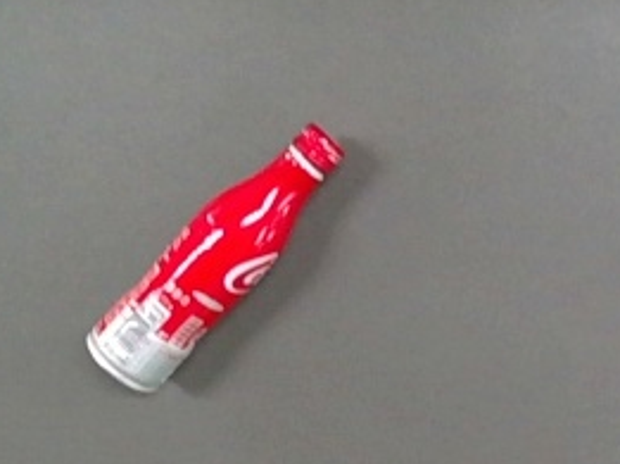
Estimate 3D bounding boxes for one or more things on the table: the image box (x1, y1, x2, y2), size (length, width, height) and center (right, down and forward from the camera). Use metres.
1. red bottle: [86, 124, 344, 393]; [0.185, 0.050, 0.052]; [-0.048, 0.014, 0.561] m

